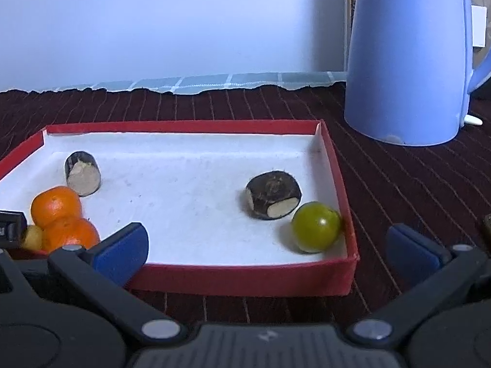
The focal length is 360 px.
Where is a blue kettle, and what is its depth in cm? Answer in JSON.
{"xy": [410, 44], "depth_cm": 34.7}
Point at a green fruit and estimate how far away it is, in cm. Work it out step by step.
Position in the image: (316, 226)
Endpoints: (316, 201), (316, 253)
Span in pixels = 253 - 201 = 52 px
True span ≈ 3.4 cm
Distance from the camera = focal length × true span / span in pixels = 360 × 3.4 / 52 = 23.5 cm
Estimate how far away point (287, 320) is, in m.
0.187
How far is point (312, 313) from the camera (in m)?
0.191
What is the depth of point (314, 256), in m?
0.230
